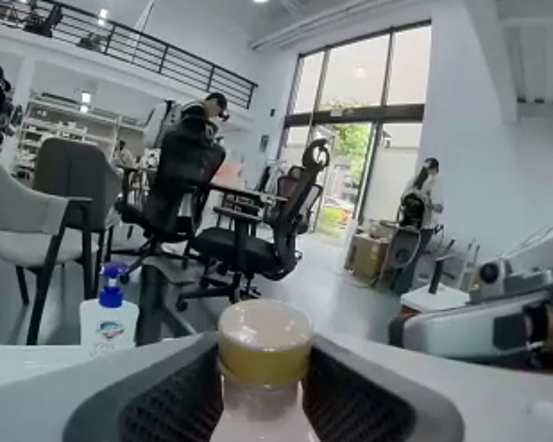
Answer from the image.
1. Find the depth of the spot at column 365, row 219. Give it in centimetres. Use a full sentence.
Along the camera's viewing axis, the spot at column 365, row 219 is 475.7cm out.
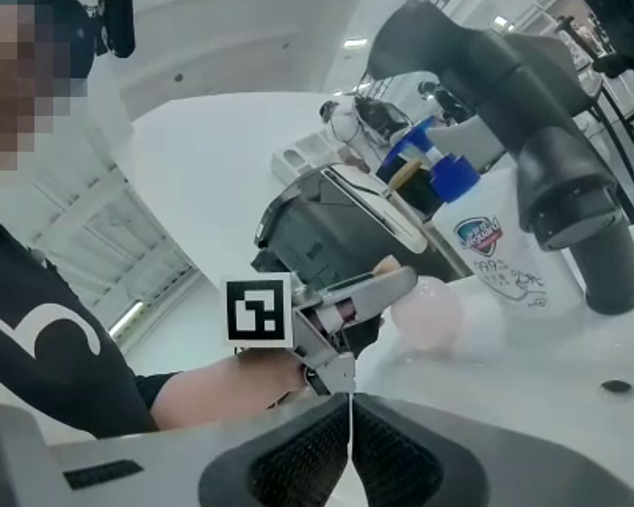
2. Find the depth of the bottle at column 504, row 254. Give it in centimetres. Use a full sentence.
Along the camera's viewing axis, the bottle at column 504, row 254 is 12.4cm out.
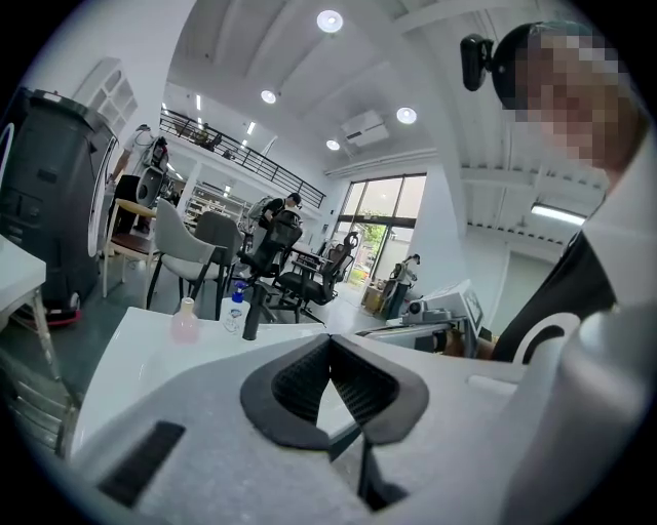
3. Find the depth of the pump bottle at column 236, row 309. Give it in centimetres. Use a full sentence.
Along the camera's viewing axis, the pump bottle at column 236, row 309 is 36.1cm out.
